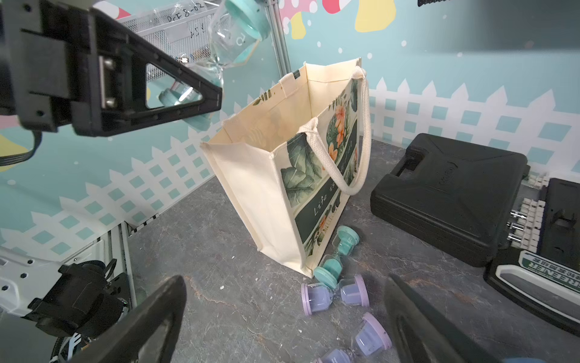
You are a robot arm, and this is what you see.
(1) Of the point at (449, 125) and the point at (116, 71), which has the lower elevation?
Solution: The point at (449, 125)
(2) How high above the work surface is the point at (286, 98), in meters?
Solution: 0.232 m
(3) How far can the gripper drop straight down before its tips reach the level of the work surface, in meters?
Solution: 0.280 m
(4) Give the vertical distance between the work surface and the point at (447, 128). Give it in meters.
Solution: 0.056 m
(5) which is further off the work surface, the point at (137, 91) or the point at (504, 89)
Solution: The point at (137, 91)
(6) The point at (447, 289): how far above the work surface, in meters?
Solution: 0.000 m
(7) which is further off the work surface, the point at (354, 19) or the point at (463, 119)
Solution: The point at (354, 19)
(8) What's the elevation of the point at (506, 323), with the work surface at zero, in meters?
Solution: 0.000 m
